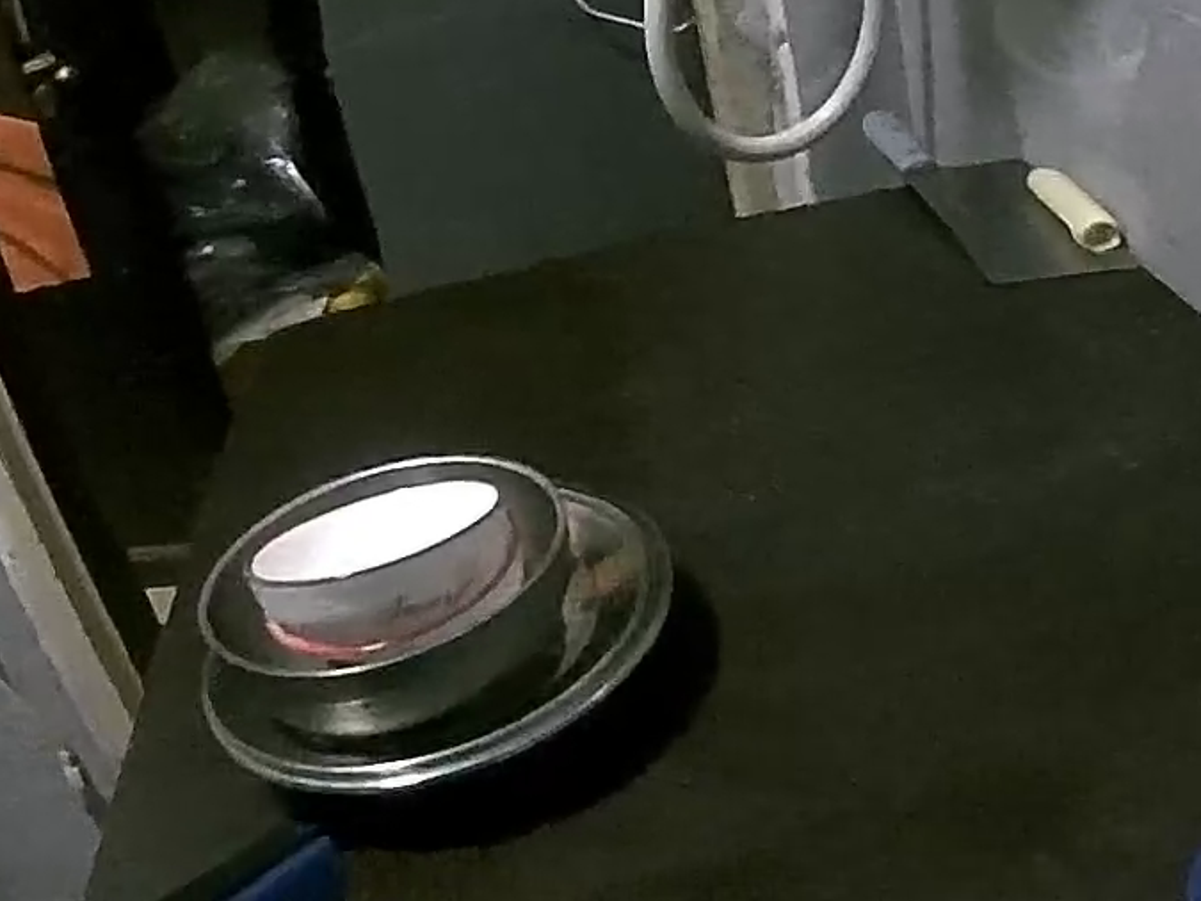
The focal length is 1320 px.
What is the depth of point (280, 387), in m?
0.702
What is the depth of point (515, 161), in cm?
137.0
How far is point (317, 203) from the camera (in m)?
1.849
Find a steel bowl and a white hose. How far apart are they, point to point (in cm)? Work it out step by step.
Steel bowl: pixel (408, 686), depth ~ 37.9 cm
White hose: pixel (694, 123), depth ~ 88.7 cm
Difference across the image ~ 33.0 cm
Depth difference = 88.7 - 37.9 = 50.8 cm
Distance = sqrt(difference across the image**2 + depth difference**2) = sqrt(33.0**2 + 50.8**2) = 60.6 cm
